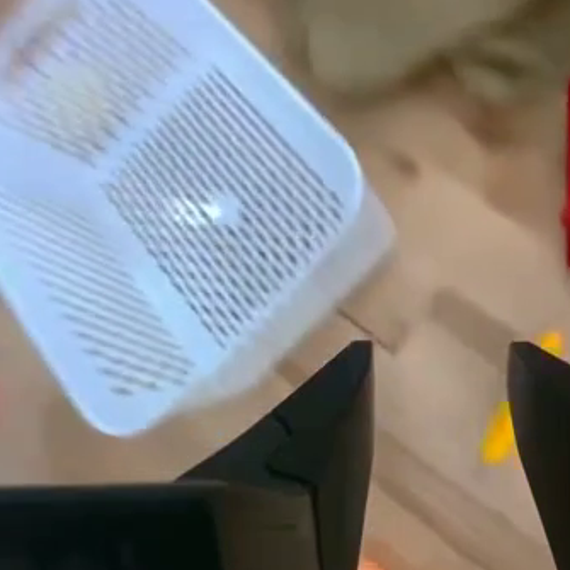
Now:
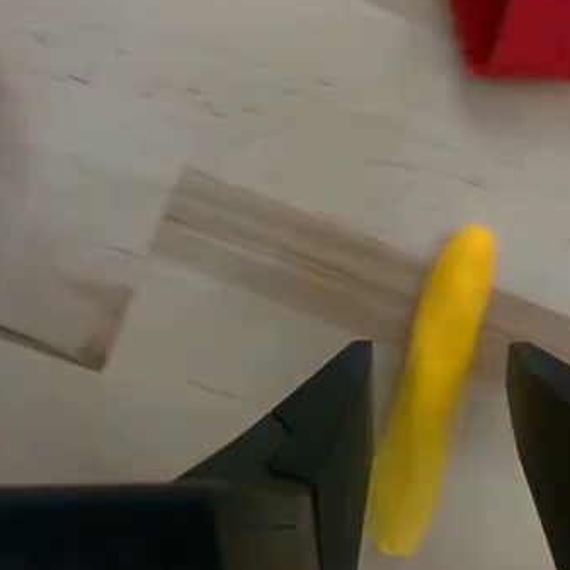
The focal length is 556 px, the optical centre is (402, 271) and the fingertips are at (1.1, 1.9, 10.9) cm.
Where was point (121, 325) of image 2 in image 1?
[406, 339]
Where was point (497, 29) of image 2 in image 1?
out of view
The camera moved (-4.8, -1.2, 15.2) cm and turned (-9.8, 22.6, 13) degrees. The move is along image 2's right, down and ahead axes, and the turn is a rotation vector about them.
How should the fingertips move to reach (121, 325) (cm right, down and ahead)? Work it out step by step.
In image 1: (406, 339)
Lens distortion: small
Without the rotation = (406, 339) rotated by (9.8, -22.6, -13) degrees = (183, 268)
Parallax in x = 183 − 121 = 62 px
Pixels from centre = 183 − 402 = -219 px
Depth = (focal length × move right − pixels from centre × move ahead) ÷ parallax = (556 × (-4.8) − (-219) × 15.2) ÷ 62 = (-2668.8 − (-3328.8)) ÷ 62 = 660 ÷ 62 = 10.6 cm
Right of the camera = (x − centre x) × depth ÷ focal length = (121 − 402) × 10.6 ÷ 556 = -5.4 cm
Down from the camera = (y − centre y) × depth ÷ focal length = (325 − 271) × 10.6 ÷ 556 = 1.0 cm
Offset = (right, down, depth) − fingertips = (-5.4, 1.0, 10.6) − (1.1, 1.9, 10.9) = (-6.5, -0.9, -0.3) cm
Between the fingers? no
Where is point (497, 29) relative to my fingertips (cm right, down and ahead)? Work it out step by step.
In image 1: out of view, so can't triangulate
Depth ≈ 11.0 cm
Right of the camera = (x − centre x) × depth ÷ focal length = (497 − 402) × 11.0 ÷ 556 = 1.9 cm
Down from the camera = (y − centre y) × depth ÷ focal length = (29 − 271) × 11.0 ÷ 556 = -4.8 cm
Offset = (right, down, depth) − fingertips = (1.9, -4.8, 11.0) − (1.1, 1.9, 10.9) = (0.8, -6.7, 0.1) cm
Between the fingers? no
